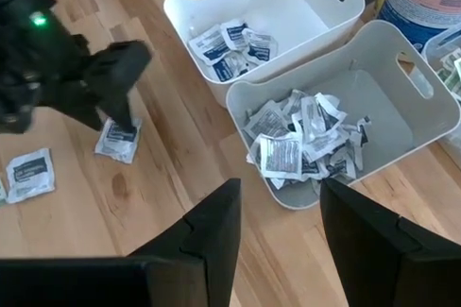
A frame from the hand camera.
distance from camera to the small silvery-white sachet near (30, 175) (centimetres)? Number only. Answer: 35.5
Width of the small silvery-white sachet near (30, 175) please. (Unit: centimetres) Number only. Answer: 5.1
